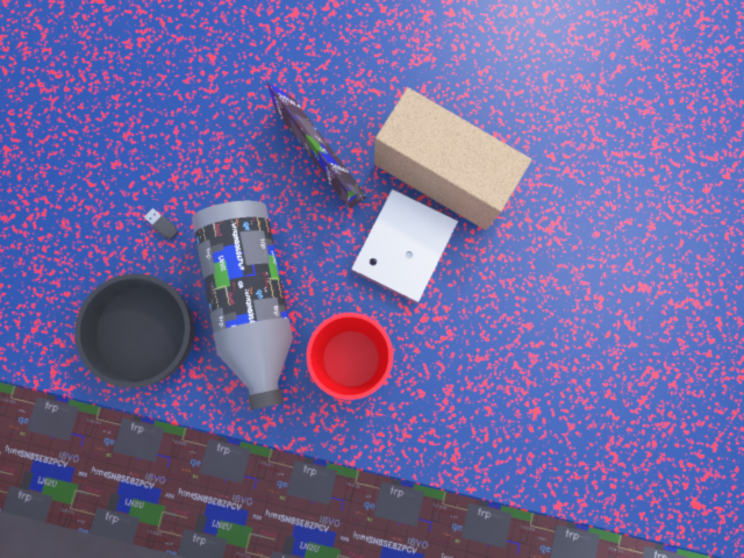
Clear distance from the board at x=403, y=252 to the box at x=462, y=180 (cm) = 1.0
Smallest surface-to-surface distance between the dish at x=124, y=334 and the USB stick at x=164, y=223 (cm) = 4.2
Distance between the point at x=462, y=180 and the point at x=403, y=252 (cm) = 9.3
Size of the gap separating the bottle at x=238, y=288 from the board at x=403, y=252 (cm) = 6.7
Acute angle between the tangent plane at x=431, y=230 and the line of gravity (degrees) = 90
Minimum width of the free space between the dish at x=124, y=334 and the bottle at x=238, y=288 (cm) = 1.9
